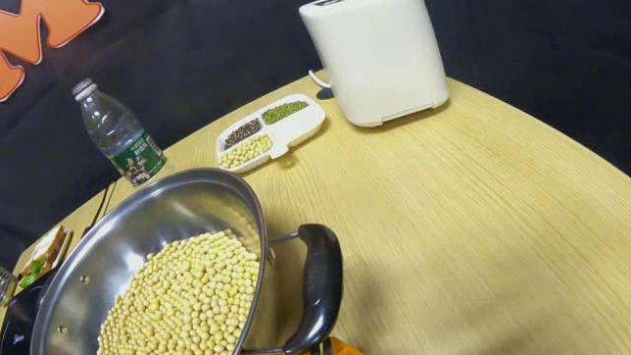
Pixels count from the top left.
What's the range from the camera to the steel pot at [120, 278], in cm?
Looks like 24.8 centimetres.
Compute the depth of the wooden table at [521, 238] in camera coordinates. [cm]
16.5 centimetres or so.
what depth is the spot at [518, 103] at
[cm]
Its depth is about 66.8 centimetres.
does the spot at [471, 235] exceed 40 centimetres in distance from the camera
no
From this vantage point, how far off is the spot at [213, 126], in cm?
Depth: 57.9 centimetres.
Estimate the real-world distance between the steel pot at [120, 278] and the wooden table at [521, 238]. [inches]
About 13.4 inches.
